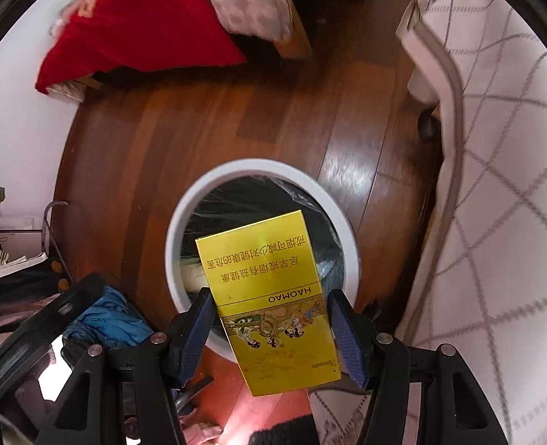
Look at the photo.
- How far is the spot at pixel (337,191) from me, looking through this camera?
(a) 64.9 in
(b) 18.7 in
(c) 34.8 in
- b
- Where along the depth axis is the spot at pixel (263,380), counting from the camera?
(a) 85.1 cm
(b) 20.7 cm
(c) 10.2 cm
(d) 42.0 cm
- c
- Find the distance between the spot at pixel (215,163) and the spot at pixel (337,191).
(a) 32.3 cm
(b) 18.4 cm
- a
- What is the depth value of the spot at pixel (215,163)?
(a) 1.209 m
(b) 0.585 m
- b
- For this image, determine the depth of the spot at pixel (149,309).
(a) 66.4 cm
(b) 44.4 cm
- a
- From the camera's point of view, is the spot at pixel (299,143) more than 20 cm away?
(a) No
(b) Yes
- b
